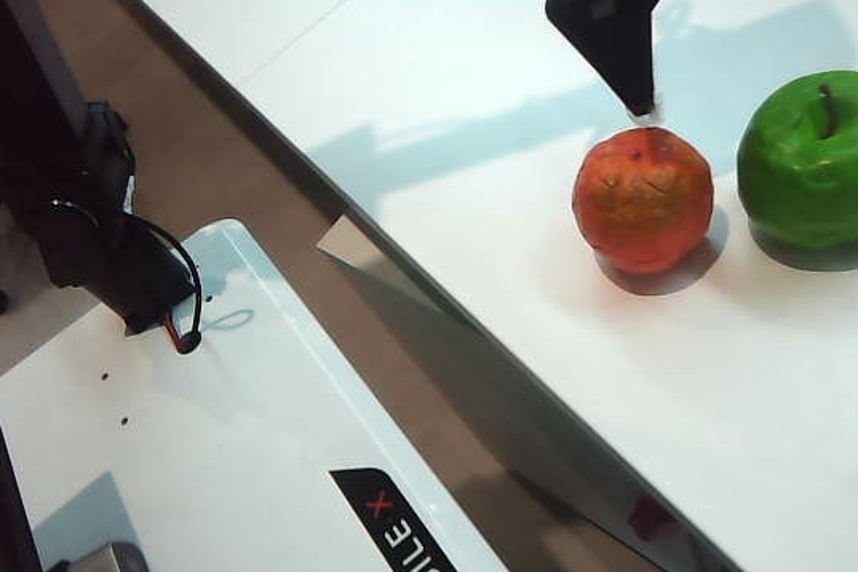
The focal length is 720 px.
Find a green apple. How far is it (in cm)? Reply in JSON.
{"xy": [825, 155], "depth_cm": 32.8}
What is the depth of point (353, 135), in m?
0.559
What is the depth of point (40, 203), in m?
0.434
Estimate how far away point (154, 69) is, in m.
2.234
